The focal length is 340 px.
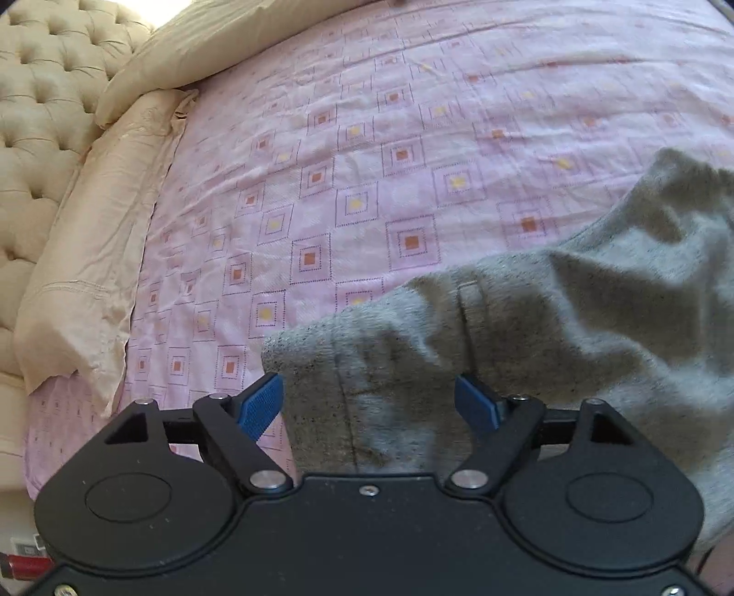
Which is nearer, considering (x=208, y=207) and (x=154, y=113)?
(x=208, y=207)

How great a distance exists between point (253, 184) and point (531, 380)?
32.9 centimetres

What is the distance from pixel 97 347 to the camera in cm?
36.4

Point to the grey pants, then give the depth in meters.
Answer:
(573, 330), 0.149 meters

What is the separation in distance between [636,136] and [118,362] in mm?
615

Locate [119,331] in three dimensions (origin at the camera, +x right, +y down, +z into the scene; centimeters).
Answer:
(-35.2, 4.3, 38.8)

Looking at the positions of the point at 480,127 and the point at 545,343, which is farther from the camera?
the point at 480,127

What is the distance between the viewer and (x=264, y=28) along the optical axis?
1.569ft

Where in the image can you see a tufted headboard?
[41, 114]

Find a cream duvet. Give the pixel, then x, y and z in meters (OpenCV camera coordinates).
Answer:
(239, 41), at (-0.258, -0.512, 0.498)

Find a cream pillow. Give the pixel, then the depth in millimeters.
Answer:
(92, 256), 392 millimeters

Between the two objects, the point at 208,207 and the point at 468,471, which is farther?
the point at 208,207

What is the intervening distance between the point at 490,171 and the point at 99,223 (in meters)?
0.552

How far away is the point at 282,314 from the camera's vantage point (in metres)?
0.267

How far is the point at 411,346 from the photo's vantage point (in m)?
0.168

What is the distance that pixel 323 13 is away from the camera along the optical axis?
0.458m

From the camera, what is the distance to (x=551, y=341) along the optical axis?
153mm

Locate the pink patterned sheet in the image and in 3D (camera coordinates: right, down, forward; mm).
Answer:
(367,151), at (-3, -135, 291)

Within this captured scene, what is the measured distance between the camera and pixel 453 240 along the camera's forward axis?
0.747 feet

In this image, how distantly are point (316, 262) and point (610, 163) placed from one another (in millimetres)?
243

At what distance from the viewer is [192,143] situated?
0.495 metres

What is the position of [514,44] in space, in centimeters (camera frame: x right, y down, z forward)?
(15.6, -27.6, 26.9)
